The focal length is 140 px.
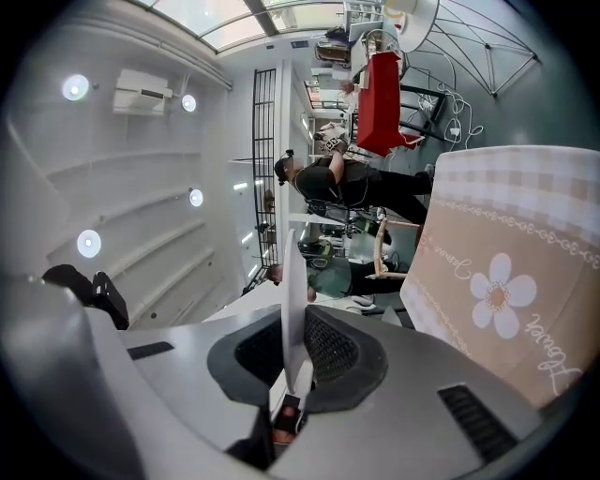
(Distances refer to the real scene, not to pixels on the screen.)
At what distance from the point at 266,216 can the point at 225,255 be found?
3044mm

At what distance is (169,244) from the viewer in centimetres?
407.9

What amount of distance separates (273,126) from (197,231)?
4983 mm

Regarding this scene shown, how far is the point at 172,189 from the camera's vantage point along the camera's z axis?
149.96 inches

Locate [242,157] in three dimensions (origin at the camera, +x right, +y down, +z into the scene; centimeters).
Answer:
(-219.9, -294.0, 467.5)

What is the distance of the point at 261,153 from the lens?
444.2 cm

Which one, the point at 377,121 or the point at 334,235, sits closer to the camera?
the point at 377,121

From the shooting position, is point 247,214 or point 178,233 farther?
point 247,214

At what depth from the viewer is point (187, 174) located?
4.235 m

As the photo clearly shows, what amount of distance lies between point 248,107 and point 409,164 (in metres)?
5.258

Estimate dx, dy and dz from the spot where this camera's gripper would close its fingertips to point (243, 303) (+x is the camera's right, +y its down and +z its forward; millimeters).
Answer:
(-1207, 1343, 2582)

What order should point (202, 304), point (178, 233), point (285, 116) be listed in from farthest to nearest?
1. point (202, 304)
2. point (178, 233)
3. point (285, 116)

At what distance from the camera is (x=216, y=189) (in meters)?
5.186

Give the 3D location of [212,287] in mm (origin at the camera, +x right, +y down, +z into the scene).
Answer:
(-4350, 2493, 6075)

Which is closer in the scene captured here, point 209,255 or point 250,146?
point 250,146

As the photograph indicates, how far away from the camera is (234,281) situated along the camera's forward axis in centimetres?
715.4

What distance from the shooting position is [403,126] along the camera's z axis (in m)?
0.864

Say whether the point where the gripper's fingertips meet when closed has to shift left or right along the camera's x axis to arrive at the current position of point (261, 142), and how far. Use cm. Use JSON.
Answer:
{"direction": "left", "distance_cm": 136.1}

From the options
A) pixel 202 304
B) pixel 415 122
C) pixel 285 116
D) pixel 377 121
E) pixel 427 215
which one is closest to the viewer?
pixel 427 215

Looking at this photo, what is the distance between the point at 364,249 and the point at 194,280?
6.547 metres

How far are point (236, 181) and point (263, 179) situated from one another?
74.56 inches

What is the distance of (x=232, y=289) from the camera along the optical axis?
23.911 feet

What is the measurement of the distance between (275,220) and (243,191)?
2.711 meters

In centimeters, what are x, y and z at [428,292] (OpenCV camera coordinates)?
(45.1, 19.8, 38.8)

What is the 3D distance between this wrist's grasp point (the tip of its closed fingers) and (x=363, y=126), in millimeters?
1612

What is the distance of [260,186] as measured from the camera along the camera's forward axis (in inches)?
199.34

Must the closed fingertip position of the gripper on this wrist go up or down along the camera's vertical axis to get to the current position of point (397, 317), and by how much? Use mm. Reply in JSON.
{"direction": "down", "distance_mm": 548}
